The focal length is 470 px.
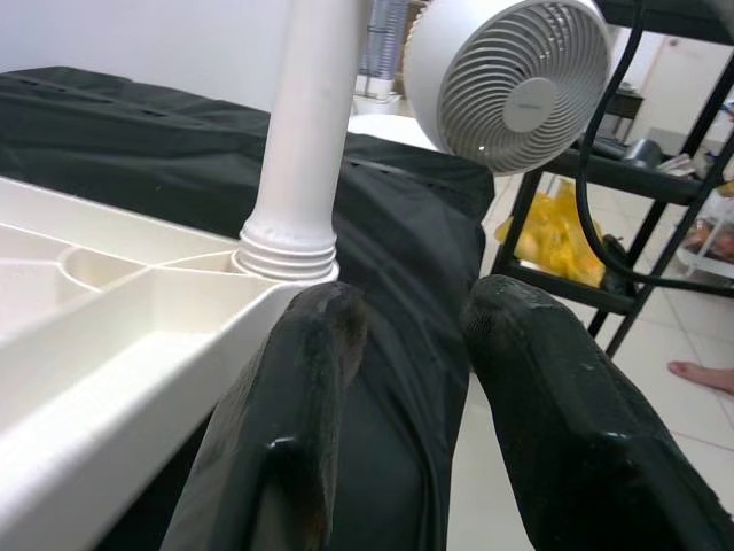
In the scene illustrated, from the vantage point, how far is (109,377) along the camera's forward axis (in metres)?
0.194

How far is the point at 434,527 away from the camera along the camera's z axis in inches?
6.96

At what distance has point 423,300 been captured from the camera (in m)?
0.302

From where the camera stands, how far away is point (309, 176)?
245 millimetres

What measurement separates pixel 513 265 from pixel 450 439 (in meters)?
0.885

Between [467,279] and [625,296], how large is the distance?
2.810 feet

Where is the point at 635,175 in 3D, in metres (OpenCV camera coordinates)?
(0.506, -0.181, 0.887)

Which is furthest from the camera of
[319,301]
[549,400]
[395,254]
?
[395,254]

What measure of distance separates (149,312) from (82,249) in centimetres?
6.6

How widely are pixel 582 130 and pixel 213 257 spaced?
0.611 m

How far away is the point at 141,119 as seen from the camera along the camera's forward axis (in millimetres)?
509

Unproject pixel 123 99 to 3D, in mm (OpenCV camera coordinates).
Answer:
(-316, -218, 594)

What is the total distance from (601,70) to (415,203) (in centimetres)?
37.7

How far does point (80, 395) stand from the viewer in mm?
184

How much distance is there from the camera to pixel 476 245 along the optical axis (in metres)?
0.395

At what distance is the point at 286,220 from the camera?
0.247 meters

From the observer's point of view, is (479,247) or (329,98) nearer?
(329,98)

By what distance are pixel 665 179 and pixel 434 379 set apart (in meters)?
0.862

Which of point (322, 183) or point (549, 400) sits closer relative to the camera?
point (549, 400)

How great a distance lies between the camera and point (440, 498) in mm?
187

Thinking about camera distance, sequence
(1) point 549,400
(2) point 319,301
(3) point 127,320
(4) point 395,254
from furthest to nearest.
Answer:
(4) point 395,254
(3) point 127,320
(2) point 319,301
(1) point 549,400

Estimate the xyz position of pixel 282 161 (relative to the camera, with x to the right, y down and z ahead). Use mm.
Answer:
(-46, -57, 243)

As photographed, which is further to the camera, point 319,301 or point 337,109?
point 337,109
